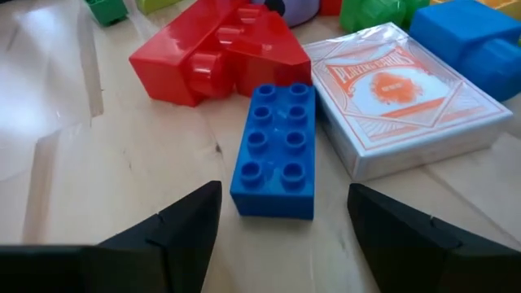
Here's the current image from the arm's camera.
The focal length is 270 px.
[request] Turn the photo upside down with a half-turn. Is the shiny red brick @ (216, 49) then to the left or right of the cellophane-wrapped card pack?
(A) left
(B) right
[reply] B
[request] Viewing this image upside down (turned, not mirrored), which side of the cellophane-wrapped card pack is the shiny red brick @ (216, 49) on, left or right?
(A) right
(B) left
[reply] A
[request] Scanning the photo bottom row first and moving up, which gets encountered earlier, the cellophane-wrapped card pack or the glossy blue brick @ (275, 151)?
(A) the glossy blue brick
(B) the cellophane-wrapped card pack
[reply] A
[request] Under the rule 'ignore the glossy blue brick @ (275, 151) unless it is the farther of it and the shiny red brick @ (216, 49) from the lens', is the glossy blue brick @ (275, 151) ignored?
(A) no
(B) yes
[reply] B
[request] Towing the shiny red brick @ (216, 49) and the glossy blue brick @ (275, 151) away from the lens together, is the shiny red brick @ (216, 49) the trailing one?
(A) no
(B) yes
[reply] A
